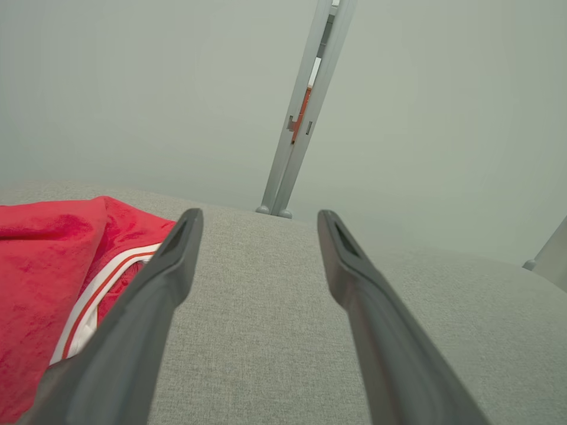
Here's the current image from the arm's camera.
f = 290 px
[request] How much more distant from the viewpoint is the spot at pixel (355, 74) than the spot at pixel (140, 194)?
(a) 0.157 meters
(b) 0.260 meters
[reply] (b) 0.260 meters
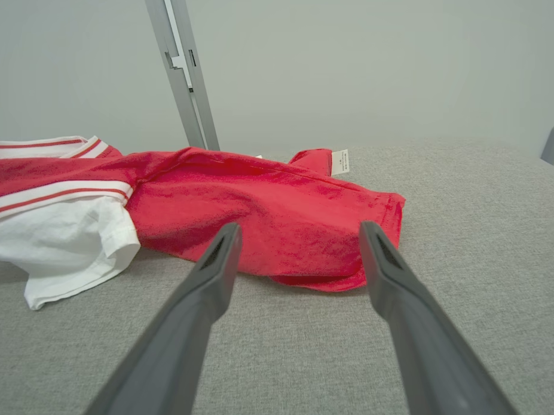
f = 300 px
[request] How much more distant from the viewpoint is the spot at pixel (446, 12) than the spot at pixel (159, 360)?
(a) 0.400 meters
(b) 0.571 meters
[reply] (b) 0.571 meters
